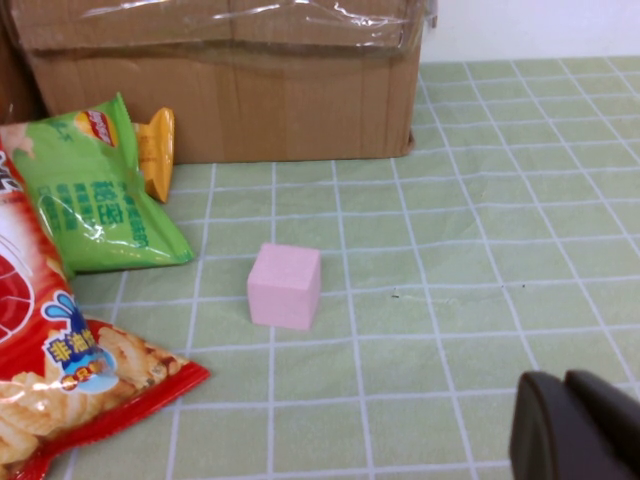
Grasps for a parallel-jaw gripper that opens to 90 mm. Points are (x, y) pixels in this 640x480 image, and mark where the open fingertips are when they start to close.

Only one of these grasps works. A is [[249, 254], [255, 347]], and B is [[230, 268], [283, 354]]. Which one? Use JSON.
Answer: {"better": "A", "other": "slips"}

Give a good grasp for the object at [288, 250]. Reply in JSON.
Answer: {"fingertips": [[239, 291], [333, 304]]}

